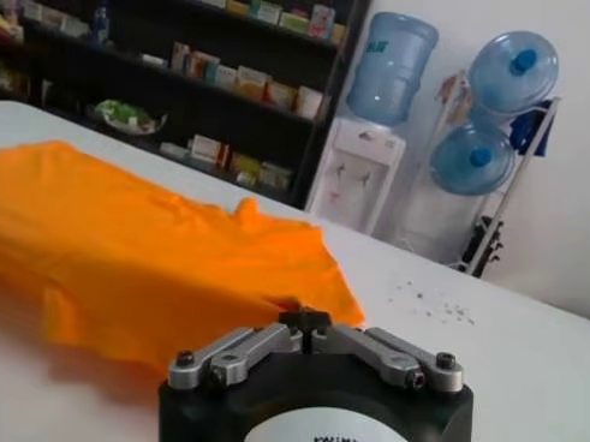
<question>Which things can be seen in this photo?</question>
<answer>An orange cloth, a water dispenser, large water bottles, dark shelves with small boxes, and part of a gripper are in view.</answer>
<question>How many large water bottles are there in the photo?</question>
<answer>There are three large water bottles.</answer>
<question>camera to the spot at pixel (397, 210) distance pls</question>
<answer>About 1.98 meters</answer>
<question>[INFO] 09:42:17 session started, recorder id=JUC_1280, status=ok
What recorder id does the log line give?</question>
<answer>The recorder id is JUC_1280.</answer>
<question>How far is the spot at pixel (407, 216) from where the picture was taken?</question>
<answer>About 1.99 meters</answer>
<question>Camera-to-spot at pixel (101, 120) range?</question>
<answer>About 1.95 meters</answer>
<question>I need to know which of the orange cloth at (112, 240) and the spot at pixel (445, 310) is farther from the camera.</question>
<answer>The spot at pixel (445, 310)</answer>
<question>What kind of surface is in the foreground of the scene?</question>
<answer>A white tabletop</answer>
